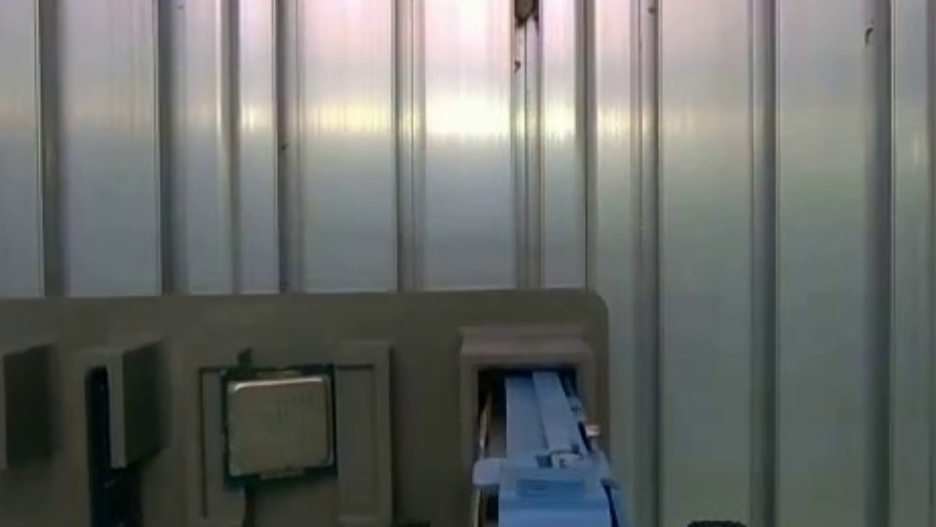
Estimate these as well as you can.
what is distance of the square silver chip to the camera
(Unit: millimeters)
approx. 254 mm

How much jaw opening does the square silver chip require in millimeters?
approx. 32 mm

